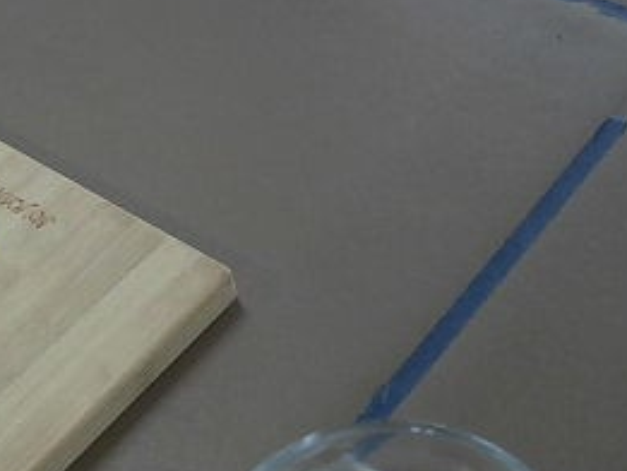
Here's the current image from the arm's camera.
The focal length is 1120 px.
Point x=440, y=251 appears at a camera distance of 485 millimeters.
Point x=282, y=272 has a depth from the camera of 482 millimeters.
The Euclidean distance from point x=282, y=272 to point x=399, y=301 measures 53 millimeters.
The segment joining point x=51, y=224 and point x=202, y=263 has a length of 73 millimeters.
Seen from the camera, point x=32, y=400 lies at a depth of 424 millimeters.
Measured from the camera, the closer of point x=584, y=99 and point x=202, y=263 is point x=202, y=263.
